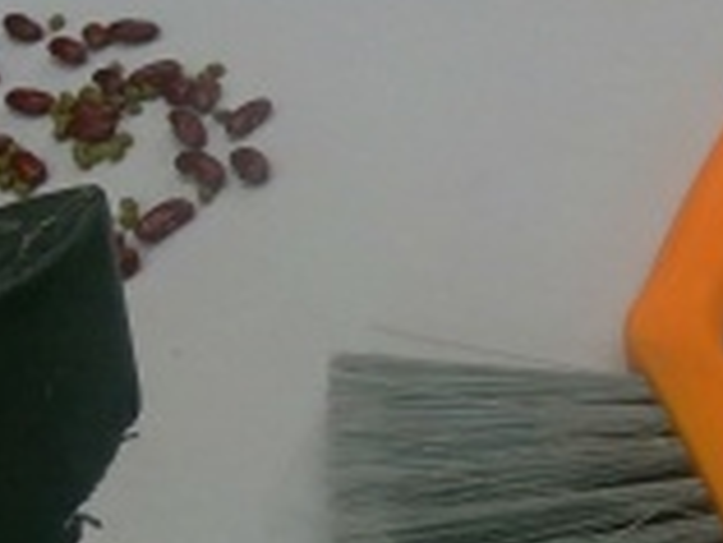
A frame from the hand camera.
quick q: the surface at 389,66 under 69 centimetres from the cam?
Yes.
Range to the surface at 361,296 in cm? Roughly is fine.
That's 23 centimetres.
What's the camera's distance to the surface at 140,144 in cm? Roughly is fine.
The surface at 140,144 sits about 29 centimetres away.
